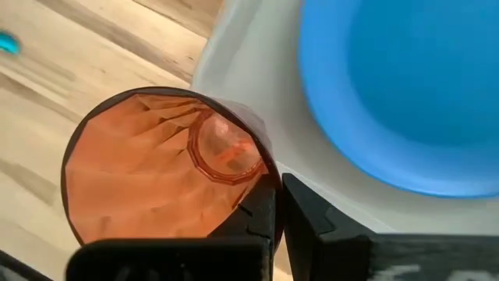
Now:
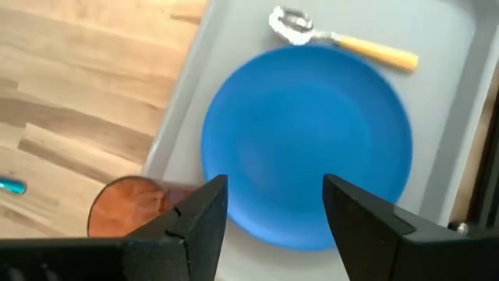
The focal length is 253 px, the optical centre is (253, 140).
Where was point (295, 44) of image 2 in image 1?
out of view
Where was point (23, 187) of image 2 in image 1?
[17, 45]
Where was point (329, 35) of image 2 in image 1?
out of view
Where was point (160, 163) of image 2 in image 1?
[233, 35]
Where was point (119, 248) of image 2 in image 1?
on the gripper
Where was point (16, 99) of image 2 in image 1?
out of view
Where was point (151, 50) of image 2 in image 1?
out of view
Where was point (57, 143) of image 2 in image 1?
out of view
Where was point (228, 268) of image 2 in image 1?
hidden
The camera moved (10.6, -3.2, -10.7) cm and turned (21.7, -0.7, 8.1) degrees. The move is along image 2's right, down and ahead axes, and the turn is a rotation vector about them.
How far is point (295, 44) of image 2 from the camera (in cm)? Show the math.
Same point in image 1: out of view, so can't triangulate
Depth by eye ≈ 33.3 cm
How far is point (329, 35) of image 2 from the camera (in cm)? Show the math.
Same point in image 1: out of view, so can't triangulate
Depth by eye ≈ 33.3 cm
